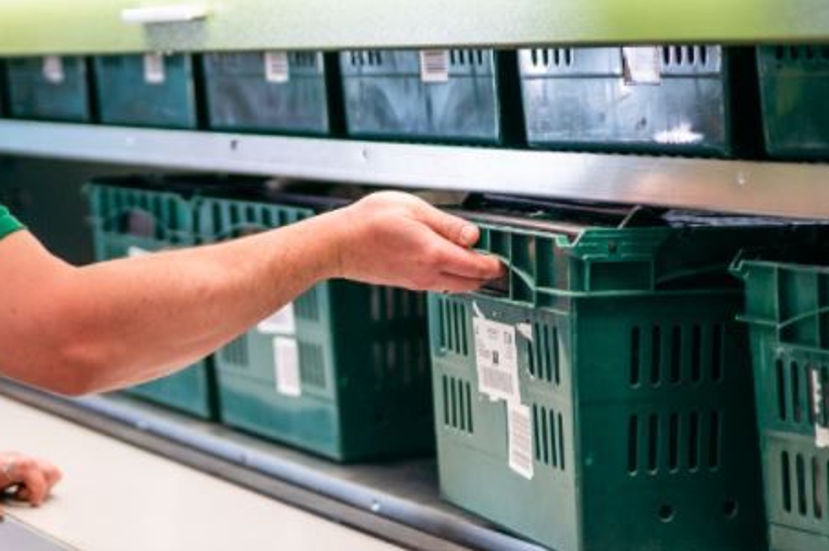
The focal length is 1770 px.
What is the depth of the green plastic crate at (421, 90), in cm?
229.3
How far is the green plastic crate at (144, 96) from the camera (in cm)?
297.1
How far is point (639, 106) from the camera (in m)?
1.926
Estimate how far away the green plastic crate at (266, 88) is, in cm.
264.1
